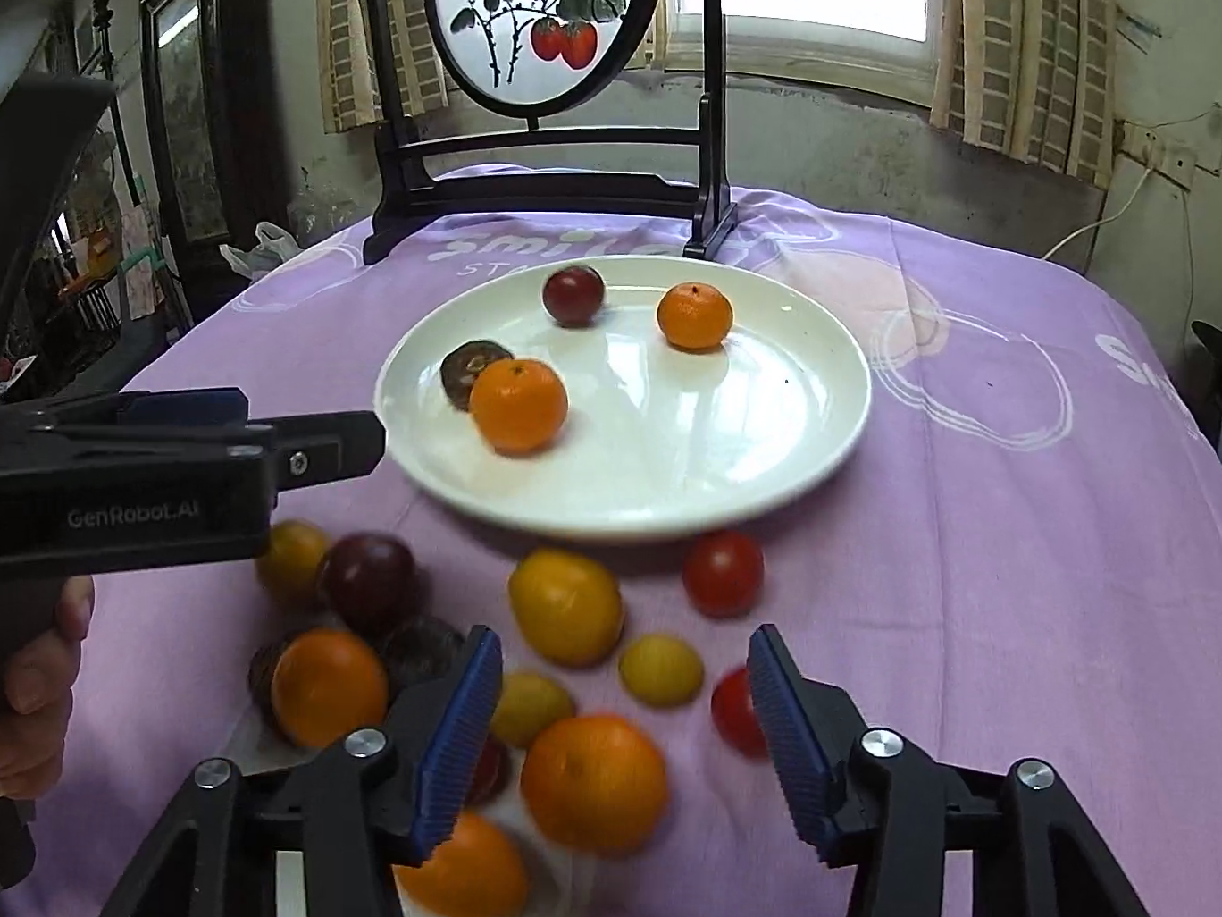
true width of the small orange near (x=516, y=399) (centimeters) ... 4
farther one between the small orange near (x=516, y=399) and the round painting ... round painting
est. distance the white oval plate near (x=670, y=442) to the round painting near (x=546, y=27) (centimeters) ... 39
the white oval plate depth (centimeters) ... 27
